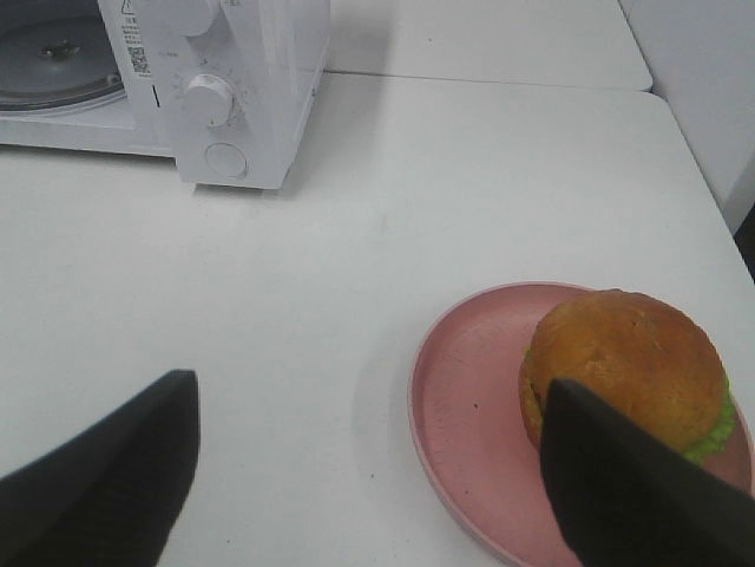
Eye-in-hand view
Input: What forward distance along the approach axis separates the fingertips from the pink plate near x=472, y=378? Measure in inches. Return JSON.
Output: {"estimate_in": 9.7}
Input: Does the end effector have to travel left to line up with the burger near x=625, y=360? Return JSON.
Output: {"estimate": false}
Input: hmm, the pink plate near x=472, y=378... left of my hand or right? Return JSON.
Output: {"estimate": "right"}
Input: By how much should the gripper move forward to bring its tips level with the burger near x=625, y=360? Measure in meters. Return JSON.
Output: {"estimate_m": 0.159}
